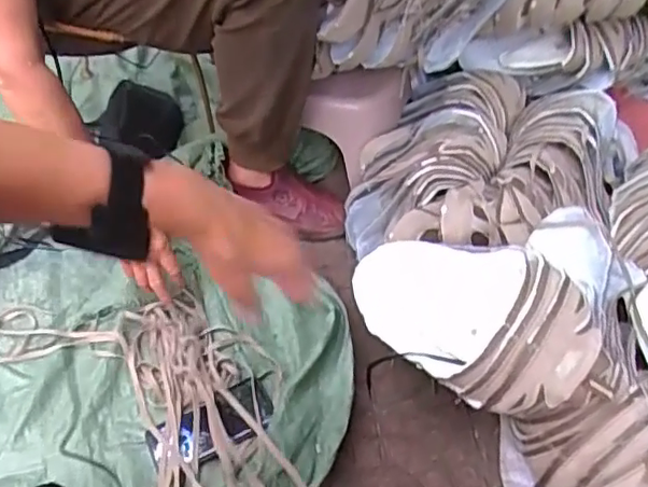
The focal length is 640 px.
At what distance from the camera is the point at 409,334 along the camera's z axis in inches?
30.36

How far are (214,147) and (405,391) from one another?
483mm

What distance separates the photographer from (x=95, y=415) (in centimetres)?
85.3

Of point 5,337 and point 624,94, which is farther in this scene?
point 624,94

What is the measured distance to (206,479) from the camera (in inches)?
30.83

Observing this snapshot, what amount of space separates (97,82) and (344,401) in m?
0.927

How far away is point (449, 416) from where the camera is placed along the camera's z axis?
825 millimetres

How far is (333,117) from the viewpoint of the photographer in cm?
100.5

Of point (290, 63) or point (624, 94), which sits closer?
point (290, 63)

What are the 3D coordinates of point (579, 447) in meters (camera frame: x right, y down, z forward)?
(0.266, 0.212, 0.660)

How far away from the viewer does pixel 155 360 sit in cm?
89.5

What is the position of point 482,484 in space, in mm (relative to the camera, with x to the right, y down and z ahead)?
(193, 292, 771)

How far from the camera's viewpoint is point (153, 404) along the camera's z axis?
33.98 inches

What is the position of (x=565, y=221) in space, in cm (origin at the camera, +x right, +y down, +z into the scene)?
(27.9, -2.6, 73.5)

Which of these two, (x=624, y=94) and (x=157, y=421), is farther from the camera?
(x=624, y=94)

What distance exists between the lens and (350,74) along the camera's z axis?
97.2 cm

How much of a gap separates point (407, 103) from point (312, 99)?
0.561 feet

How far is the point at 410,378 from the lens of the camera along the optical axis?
2.799ft

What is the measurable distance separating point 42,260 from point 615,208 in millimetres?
868

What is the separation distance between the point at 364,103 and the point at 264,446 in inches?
20.81

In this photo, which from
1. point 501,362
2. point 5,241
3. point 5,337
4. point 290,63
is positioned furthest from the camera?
point 5,241

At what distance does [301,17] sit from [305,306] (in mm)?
413

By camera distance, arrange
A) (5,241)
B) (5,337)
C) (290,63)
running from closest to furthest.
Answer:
(290,63)
(5,337)
(5,241)
